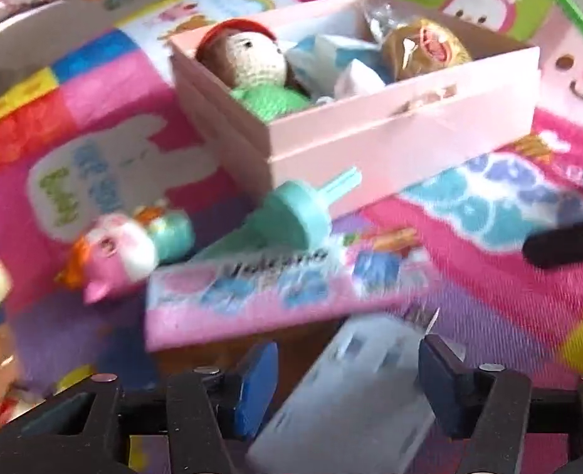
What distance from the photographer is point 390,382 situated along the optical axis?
157 millimetres

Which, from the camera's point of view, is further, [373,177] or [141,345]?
[373,177]

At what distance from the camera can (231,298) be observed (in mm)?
186

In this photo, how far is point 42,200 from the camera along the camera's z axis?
0.302 metres

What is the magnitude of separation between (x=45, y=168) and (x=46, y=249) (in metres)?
0.103

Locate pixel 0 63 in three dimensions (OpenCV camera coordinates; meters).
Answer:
(-0.828, -0.473, 1.063)

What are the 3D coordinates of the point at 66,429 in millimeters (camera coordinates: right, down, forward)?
(-44, 36, 77)

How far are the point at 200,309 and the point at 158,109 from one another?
0.253m

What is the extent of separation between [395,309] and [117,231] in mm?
130

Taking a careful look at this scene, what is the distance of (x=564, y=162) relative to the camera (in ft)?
0.882

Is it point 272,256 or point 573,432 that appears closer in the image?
point 573,432

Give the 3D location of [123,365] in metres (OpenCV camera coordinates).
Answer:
(-0.076, 0.057, 0.195)

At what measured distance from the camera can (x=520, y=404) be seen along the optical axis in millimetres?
77

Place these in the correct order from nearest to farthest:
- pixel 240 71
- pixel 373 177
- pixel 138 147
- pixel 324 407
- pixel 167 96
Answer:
pixel 324 407 → pixel 373 177 → pixel 240 71 → pixel 138 147 → pixel 167 96

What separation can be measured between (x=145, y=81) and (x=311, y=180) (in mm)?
279

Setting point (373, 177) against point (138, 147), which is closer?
point (373, 177)

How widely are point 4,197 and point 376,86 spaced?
0.929 feet

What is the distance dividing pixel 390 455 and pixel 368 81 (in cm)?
17.8

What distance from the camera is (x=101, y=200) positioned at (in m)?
0.295

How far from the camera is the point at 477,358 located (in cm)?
17.6

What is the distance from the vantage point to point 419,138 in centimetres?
24.4

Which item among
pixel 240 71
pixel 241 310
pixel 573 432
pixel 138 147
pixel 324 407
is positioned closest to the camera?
pixel 573 432

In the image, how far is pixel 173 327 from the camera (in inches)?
6.97
